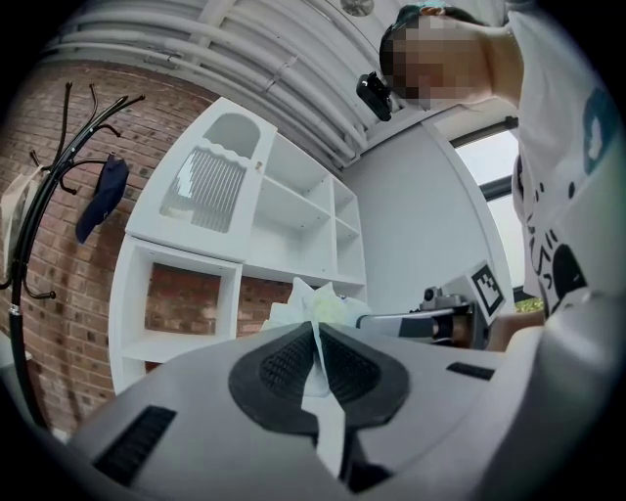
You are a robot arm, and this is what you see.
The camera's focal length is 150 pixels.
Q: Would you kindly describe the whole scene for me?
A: This is a wide, fisheye view of a room with a brick wall, a tall shelving unit and pipes along the ceiling. A gripper in the foreground holds something thin and pale. A person stands on the right beside another gripper-like device, and a coat rack with a cap on it stands on the left.
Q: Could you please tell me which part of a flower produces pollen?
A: The anther, on the stamen
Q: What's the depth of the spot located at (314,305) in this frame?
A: As far as I can tell, the spot located at (314,305) is 12.8 centimeters from the camera.
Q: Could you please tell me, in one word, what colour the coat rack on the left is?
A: Black
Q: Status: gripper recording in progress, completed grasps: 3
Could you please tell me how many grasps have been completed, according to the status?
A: The status says 3 grasps have been completed.
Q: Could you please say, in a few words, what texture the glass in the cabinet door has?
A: Vertical ribbed lines
